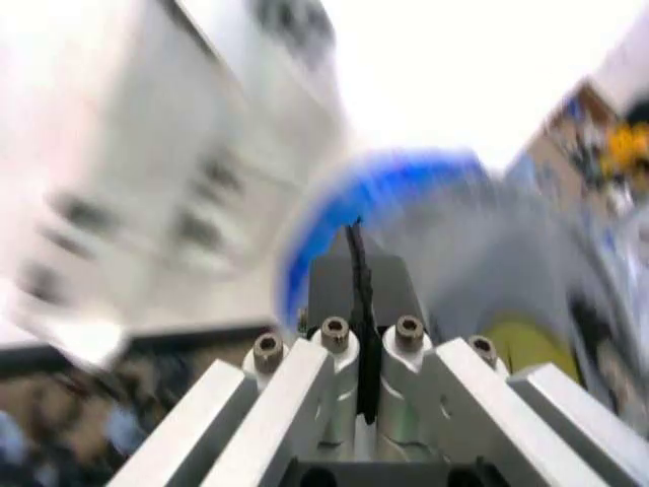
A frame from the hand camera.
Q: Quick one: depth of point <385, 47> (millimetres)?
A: about 316 millimetres
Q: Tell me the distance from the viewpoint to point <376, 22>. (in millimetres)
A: about 295 millimetres
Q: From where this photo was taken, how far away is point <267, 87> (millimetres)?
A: about 277 millimetres
